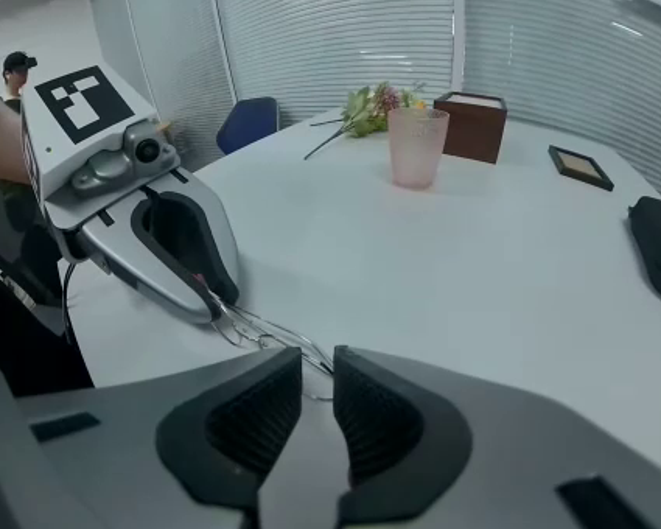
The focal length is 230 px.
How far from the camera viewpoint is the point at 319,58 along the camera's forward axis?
716mm

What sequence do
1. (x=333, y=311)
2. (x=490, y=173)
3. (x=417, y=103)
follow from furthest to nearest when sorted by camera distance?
(x=417, y=103) → (x=490, y=173) → (x=333, y=311)

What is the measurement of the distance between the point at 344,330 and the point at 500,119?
0.399 meters

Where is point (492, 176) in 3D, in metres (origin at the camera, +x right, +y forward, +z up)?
(0.256, 0.316, 0.131)

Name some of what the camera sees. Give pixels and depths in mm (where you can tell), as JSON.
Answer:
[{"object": "glasses", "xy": [268, 339]}, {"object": "brown box", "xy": [470, 126], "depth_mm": 326}, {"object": "pink cup", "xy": [417, 147], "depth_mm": 256}]

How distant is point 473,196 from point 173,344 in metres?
0.371

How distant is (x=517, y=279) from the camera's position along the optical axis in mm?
184

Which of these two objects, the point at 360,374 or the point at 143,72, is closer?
the point at 360,374

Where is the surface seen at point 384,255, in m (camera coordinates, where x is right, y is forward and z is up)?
(0.052, 0.223, 0.008)

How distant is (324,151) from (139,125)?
14.74 inches

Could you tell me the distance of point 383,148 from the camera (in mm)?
428

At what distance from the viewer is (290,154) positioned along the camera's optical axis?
1.473ft

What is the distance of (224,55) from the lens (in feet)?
2.760

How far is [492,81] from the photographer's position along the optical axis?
0.534m

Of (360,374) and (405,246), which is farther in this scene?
(405,246)

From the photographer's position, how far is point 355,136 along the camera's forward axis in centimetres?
49.3

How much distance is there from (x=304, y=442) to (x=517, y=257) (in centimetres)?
23.7

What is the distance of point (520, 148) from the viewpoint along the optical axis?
0.397 metres
